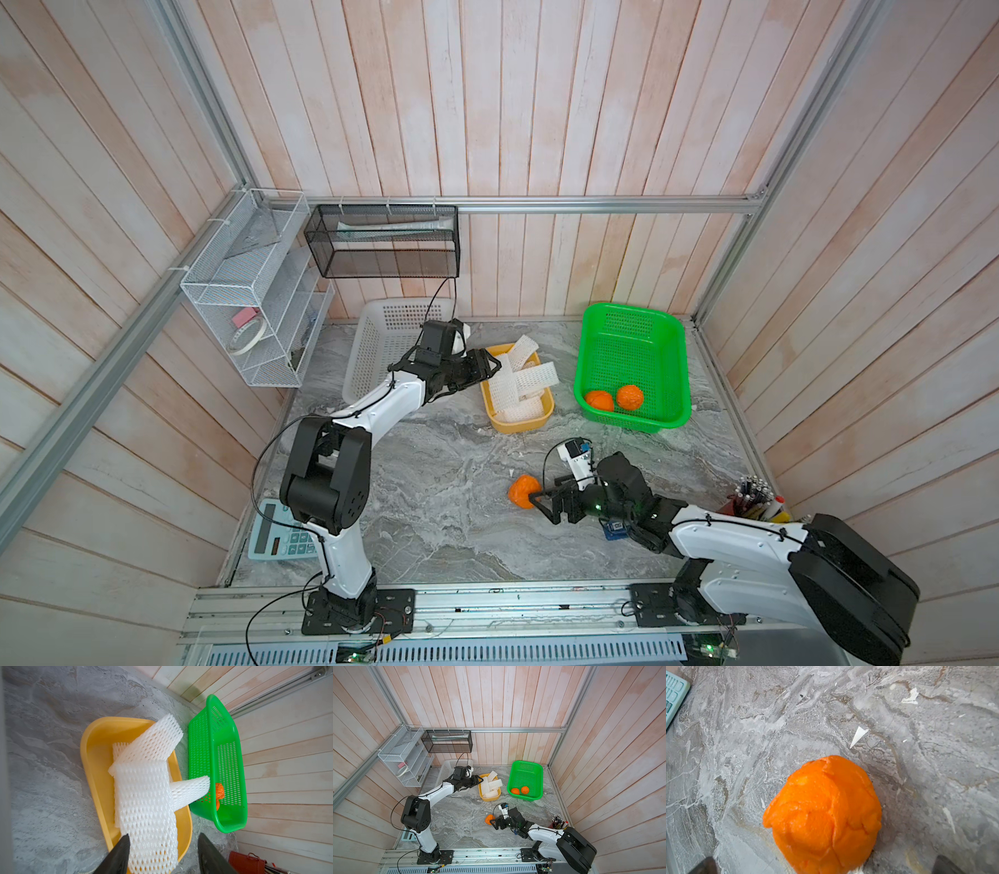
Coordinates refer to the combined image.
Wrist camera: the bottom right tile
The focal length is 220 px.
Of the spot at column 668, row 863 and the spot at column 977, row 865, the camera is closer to the spot at column 977, row 865.
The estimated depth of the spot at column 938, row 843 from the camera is 5.2in.
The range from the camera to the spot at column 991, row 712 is 5.3in.
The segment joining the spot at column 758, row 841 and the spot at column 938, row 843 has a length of 5.9in.
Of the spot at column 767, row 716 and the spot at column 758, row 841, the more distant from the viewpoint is the spot at column 767, row 716.
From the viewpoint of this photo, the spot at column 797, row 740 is 8.6in away.
